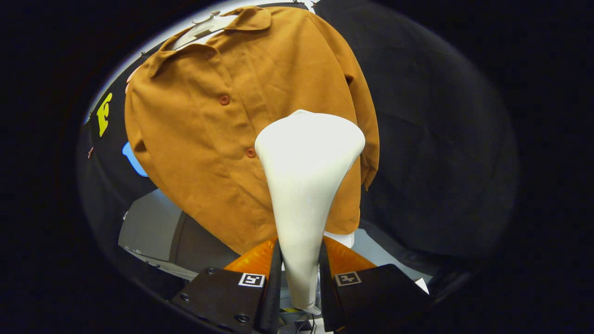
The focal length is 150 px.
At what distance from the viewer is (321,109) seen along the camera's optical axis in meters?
0.202

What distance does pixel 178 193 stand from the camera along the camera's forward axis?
0.213m

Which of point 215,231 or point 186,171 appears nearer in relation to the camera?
point 186,171

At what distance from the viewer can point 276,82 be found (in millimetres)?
169

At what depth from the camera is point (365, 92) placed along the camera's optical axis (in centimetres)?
20.6

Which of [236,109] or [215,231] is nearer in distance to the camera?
[236,109]

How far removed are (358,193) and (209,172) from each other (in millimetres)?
293

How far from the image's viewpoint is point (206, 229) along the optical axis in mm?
264

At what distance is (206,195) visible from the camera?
0.773 feet

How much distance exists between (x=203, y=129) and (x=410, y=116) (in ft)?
2.151

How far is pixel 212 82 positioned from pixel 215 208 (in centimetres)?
24.8

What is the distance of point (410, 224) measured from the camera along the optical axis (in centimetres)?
69.6

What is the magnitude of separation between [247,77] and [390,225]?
1140mm

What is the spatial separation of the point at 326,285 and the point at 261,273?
42mm

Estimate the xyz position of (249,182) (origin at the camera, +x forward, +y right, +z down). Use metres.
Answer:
(0.241, -0.084, 0.018)

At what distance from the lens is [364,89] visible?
0.203 metres

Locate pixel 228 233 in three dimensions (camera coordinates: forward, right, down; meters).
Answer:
(0.282, -0.158, 0.152)

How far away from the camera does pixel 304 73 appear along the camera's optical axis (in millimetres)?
167

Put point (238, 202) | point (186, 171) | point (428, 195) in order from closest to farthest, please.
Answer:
point (186, 171)
point (238, 202)
point (428, 195)

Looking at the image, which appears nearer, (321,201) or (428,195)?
(321,201)

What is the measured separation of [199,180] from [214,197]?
4.6cm

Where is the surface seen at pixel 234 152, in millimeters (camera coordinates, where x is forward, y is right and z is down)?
(211, -100, -35)

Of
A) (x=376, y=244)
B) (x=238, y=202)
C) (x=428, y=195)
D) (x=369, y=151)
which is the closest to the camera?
(x=238, y=202)
